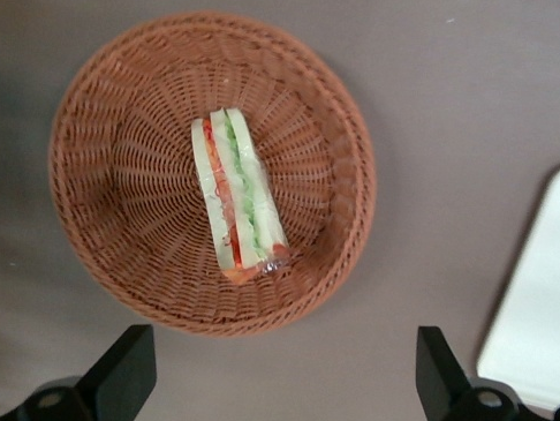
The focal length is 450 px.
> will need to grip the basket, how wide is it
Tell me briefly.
Looks like 28.9 cm.
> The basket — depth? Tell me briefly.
45.0 cm.
